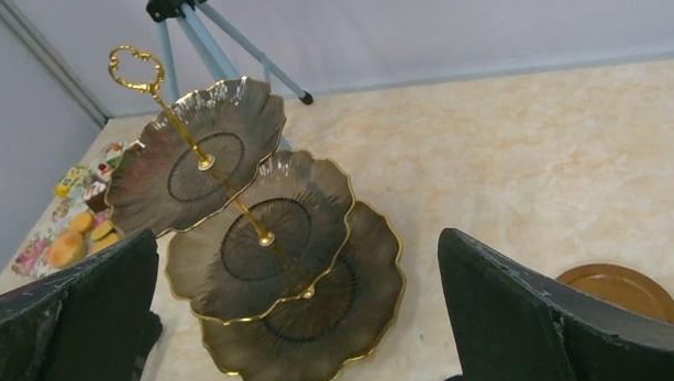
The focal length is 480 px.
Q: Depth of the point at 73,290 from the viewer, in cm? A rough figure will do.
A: 9
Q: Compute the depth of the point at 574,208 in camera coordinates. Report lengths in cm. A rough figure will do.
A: 53
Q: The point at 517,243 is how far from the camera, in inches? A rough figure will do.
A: 21
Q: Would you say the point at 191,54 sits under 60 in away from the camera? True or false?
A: True.
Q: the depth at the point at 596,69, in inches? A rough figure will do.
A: 26
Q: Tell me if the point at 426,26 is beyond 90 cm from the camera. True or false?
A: False.
